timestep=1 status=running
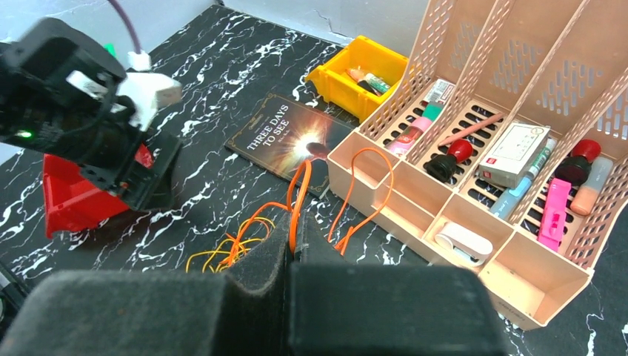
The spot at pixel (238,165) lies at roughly 563 mm from the camera.
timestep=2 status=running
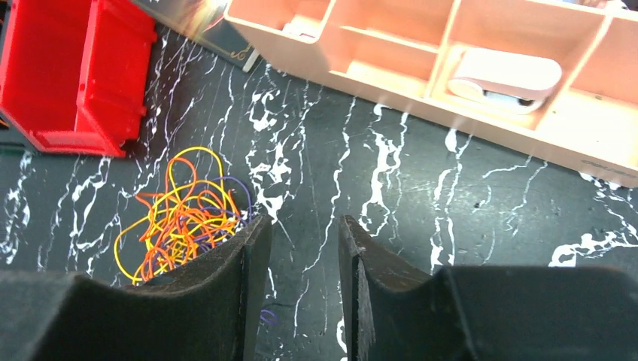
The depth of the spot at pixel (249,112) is 338 mm.
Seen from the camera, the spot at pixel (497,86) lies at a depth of 224 mm.
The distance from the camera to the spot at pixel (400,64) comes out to 267 mm.
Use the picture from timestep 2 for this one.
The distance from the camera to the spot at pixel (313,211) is 306 mm.
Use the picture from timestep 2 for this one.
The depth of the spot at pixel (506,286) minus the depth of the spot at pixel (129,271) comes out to -327 mm.
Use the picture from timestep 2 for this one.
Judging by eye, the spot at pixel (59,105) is 382 mm from the camera.
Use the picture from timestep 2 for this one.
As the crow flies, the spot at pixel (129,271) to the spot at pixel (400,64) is 352 mm.
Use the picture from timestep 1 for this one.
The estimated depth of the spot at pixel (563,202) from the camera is 464 mm.
